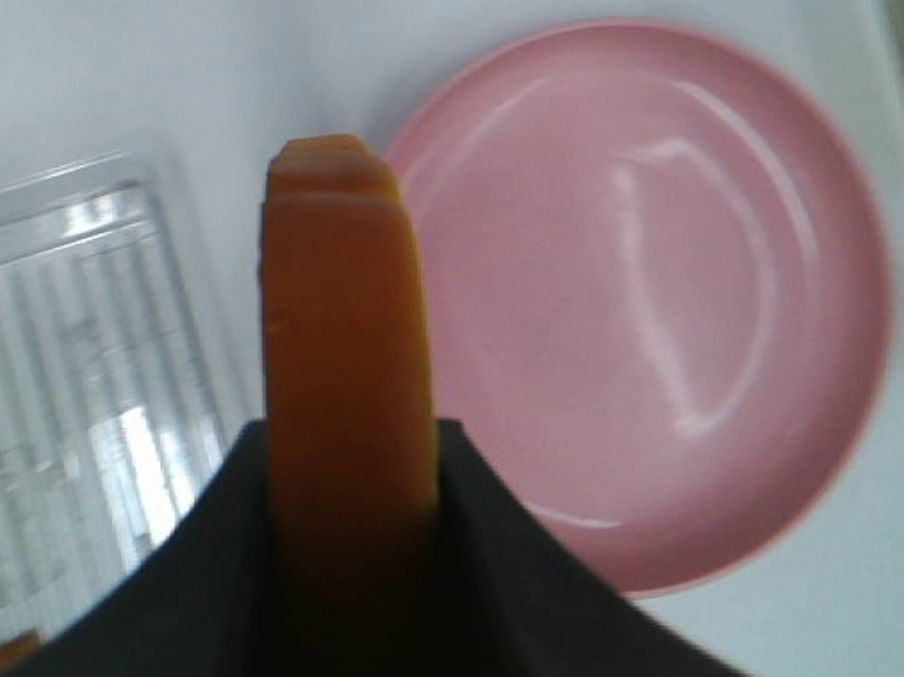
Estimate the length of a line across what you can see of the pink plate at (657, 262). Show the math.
True size ≈ 20.7 cm
Opposite edges: (604, 22), (708, 575)
Apparent size = √((708 − 604)² + (575 − 22)²) = 563 px
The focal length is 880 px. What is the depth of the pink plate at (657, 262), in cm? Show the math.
Distance = focal length × true size ÷ apparent size = 880 × 20.7 ÷ 563 = 32.4 cm
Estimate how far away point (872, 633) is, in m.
0.356
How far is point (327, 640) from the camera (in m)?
0.087
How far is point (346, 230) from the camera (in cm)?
9.2
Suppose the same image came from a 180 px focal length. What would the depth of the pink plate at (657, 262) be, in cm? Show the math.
Distance = focal length × true size ÷ apparent size = 180 × 20.7 ÷ 563 = 6.6 cm
